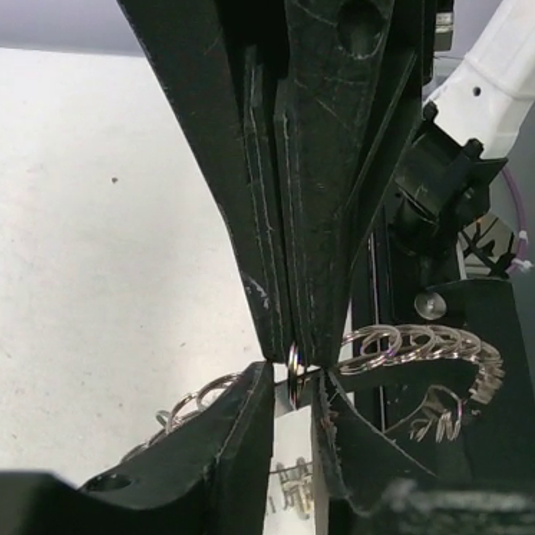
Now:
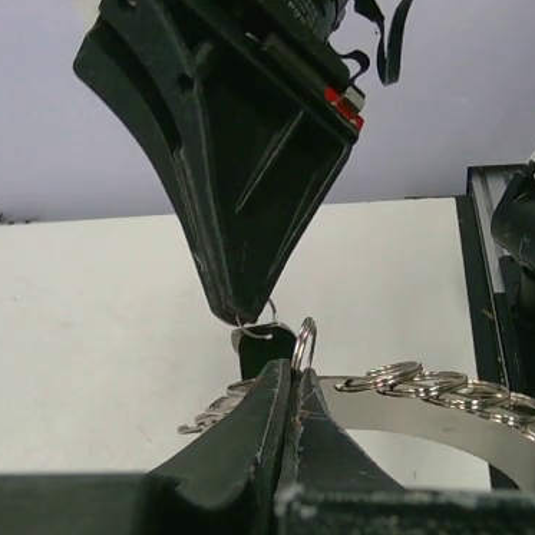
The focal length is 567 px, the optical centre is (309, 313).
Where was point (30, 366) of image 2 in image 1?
out of view
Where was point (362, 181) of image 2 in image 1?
hidden
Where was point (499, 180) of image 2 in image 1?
hidden
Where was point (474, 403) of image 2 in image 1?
moved
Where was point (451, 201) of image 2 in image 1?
hidden
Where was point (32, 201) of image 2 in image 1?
out of view
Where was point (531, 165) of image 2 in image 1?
[431, 108]
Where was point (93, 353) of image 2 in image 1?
out of view
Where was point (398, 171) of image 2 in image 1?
hidden
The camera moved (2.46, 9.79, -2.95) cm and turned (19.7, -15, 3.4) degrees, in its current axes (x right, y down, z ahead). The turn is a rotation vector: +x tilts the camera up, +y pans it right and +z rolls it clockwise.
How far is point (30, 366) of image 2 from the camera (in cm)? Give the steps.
Same point in image 1: out of view, so can't triangulate
Depth: about 59.7 cm
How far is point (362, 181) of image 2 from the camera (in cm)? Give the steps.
Same point in image 1: hidden, so can't triangulate
Depth: about 80.5 cm
